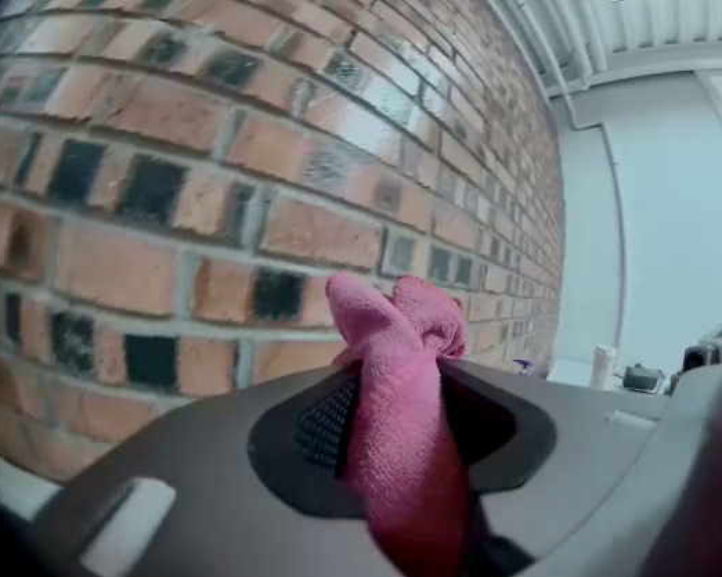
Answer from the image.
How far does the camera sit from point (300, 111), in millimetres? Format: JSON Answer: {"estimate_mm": 151}
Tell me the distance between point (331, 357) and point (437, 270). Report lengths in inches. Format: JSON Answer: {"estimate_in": 6.9}
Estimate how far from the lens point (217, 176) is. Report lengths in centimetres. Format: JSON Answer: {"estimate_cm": 13.3}
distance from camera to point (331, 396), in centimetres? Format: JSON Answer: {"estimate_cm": 8.1}
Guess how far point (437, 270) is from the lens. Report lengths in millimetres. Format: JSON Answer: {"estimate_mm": 273}
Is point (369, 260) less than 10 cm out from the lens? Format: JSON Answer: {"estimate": false}
